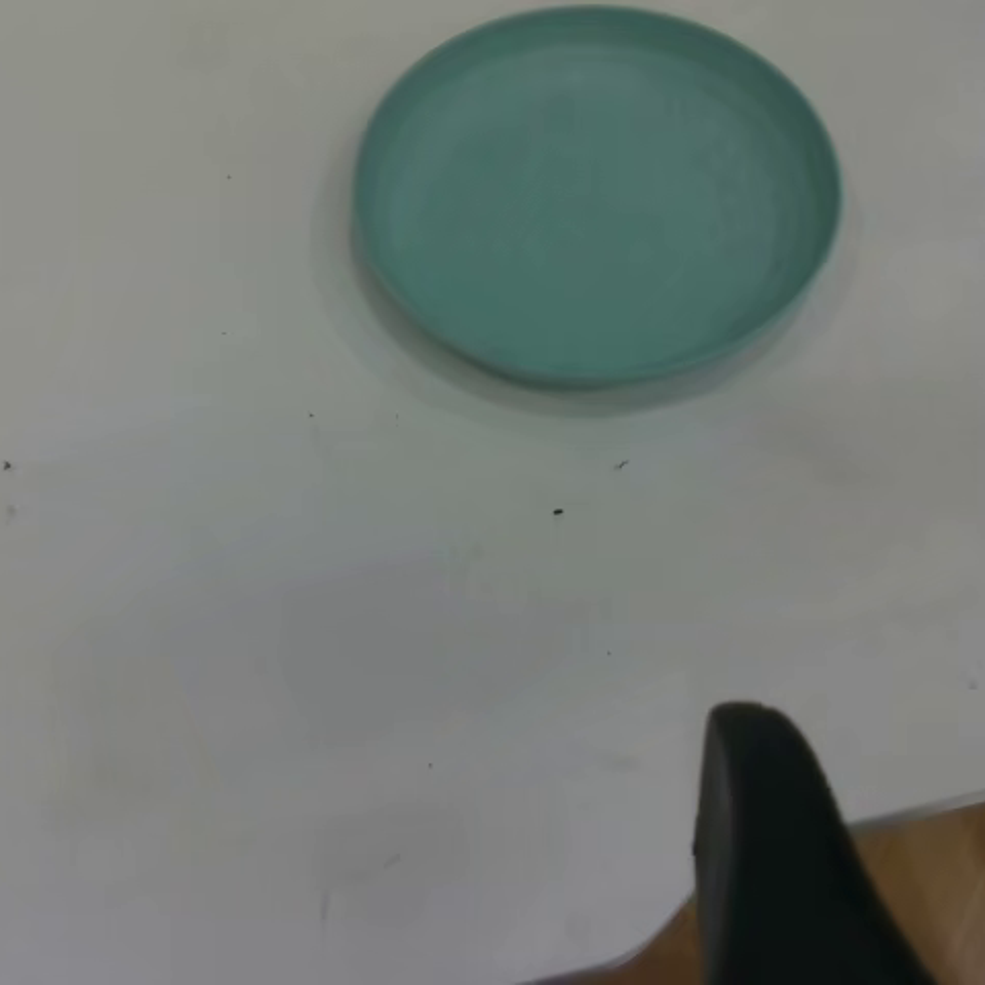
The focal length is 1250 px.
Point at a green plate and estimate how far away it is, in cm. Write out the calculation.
Position in the image: (600, 189)
Endpoints: (356, 195), (840, 195)
Size in pixels = 840 - 356 = 484 px
Physical size ~ 19.7 cm
Depth = focal length * physical size / size in pixels = 1250 * 19.7 / 484 = 50.9 cm
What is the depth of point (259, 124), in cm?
55.7
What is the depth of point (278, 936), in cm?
40.8
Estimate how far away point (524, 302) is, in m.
0.51
